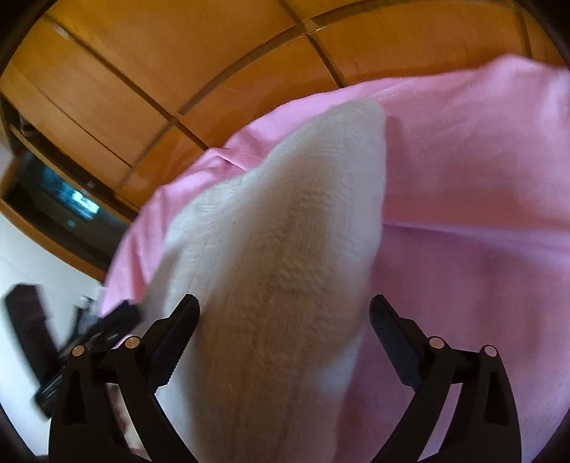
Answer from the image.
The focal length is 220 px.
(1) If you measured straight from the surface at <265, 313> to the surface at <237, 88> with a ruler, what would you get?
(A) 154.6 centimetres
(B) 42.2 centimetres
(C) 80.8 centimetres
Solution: B
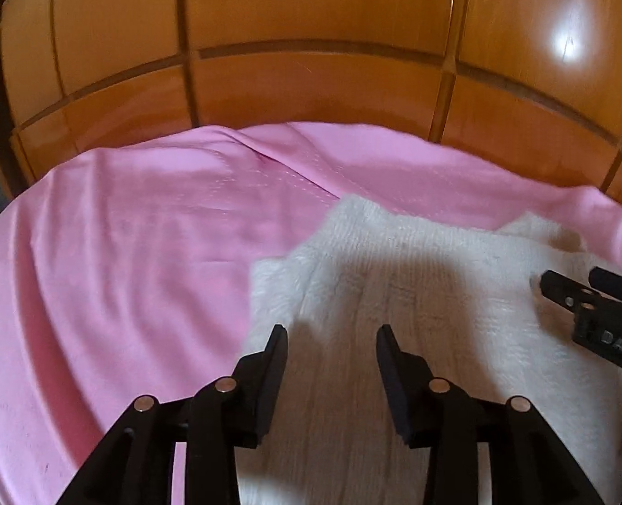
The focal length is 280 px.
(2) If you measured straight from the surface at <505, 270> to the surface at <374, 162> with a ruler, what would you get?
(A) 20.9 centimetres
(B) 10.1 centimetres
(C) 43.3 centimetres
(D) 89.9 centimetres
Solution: A
